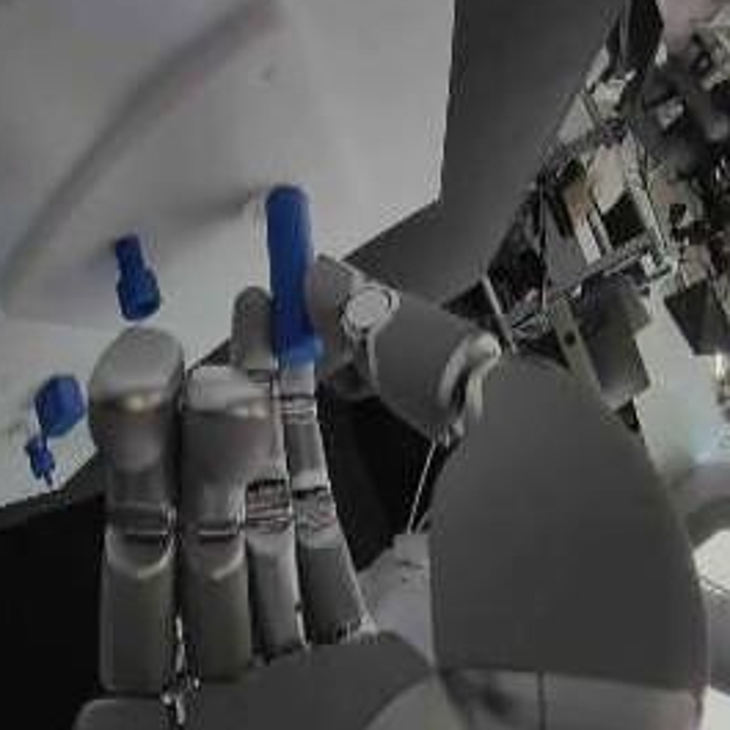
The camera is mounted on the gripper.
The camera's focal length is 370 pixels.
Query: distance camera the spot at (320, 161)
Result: around 138 millimetres
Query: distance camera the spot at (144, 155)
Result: around 85 millimetres
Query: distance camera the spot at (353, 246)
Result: around 232 millimetres
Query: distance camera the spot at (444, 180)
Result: around 217 millimetres
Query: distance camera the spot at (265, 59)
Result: around 85 millimetres
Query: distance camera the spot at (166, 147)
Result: around 88 millimetres
